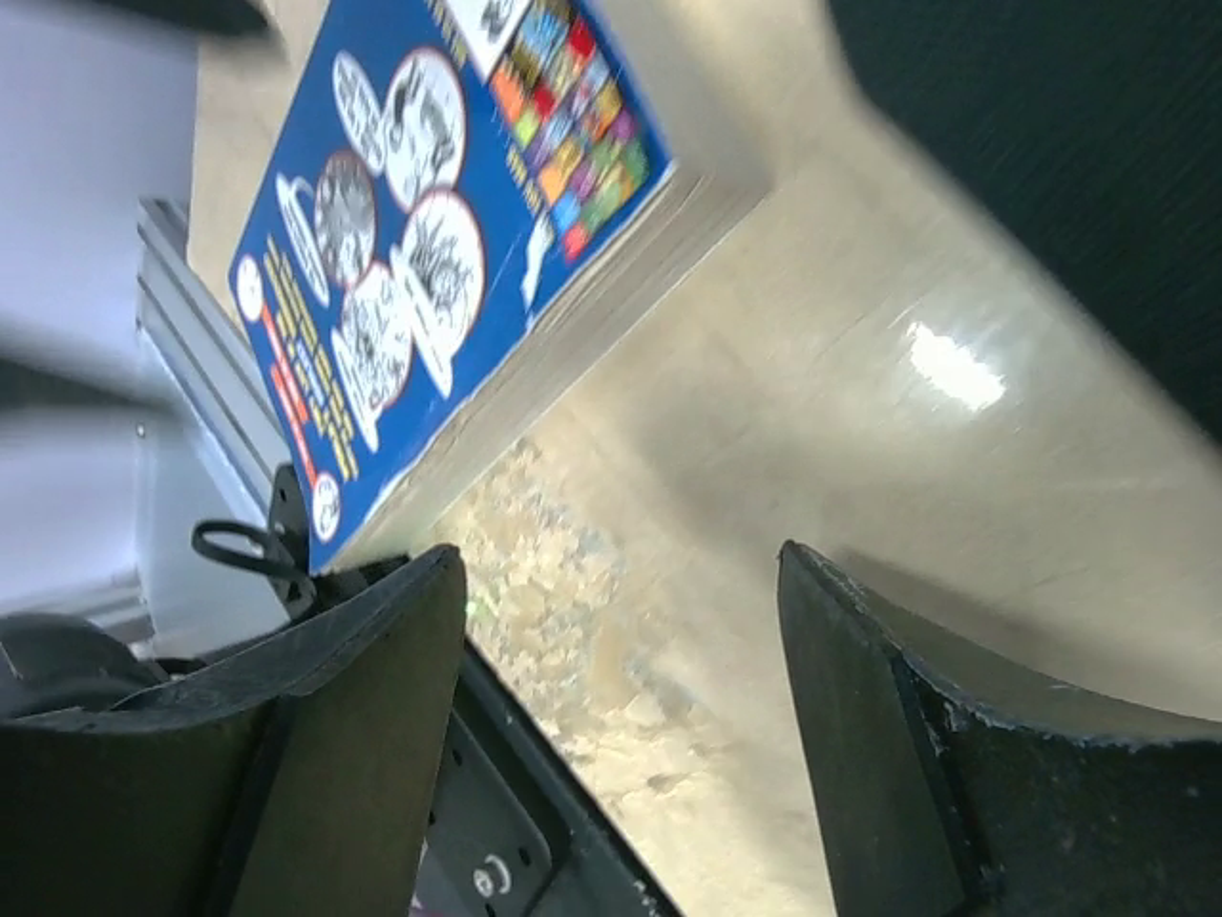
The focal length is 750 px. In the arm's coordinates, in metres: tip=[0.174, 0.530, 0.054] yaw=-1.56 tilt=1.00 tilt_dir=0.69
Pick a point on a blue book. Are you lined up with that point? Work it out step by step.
Blue book: at (468, 151)
Going straight down, the gripper lands at: (732, 529)
Offset right in the picture ≈ -0.056 m
Offset up in the picture ≈ 0.088 m
Picture right, in the arm's axes = (cos(yaw), sin(yaw)) = (cos(-1.56), sin(-1.56)) = (0.011, -1.000)
Picture up, in the arm's axes = (-sin(yaw), cos(yaw)) = (1.000, 0.011)
Move = offset right × picture right + offset up × picture up = -0.056 × (0.011, -1.000) + 0.088 × (1.000, 0.011) = (0.087, 0.057) m
New position = tip + move = (0.174, 0.530) + (0.087, 0.057) = (0.261, 0.587) m
Distance to move = √(0.087² + 0.057²) = 0.104 m
Lined up (within 0.02 m)? 0.104 ≥ 0.02, so no
